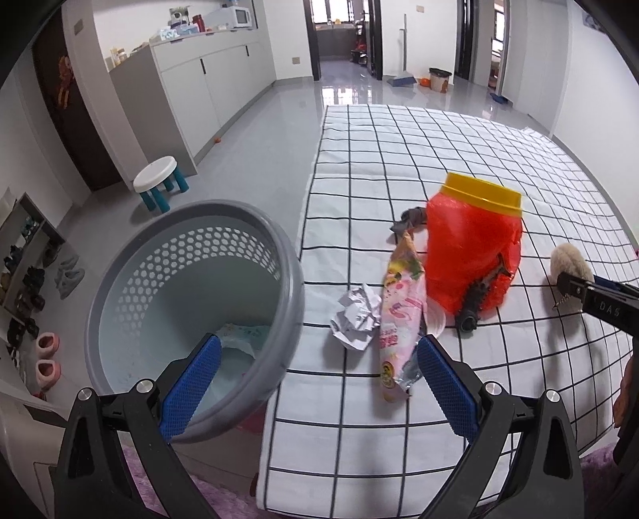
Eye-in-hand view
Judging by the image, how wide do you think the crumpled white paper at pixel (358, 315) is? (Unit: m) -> 0.029 meters
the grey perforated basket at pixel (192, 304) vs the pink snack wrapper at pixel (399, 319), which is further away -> the grey perforated basket
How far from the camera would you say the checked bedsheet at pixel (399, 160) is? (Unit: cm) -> 31.9 centimeters
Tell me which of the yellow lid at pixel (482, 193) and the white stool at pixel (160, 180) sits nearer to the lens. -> the yellow lid
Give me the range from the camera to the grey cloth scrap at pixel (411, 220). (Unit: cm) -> 23.4 centimeters
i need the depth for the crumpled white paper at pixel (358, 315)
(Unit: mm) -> 167 millimeters
